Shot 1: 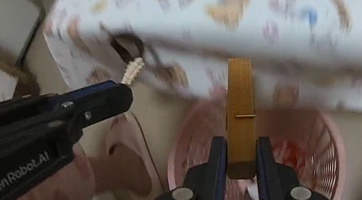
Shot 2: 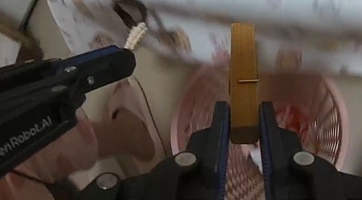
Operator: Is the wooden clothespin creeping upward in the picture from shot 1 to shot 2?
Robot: Yes.
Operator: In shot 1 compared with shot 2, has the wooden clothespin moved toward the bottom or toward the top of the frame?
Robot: Toward the bottom.
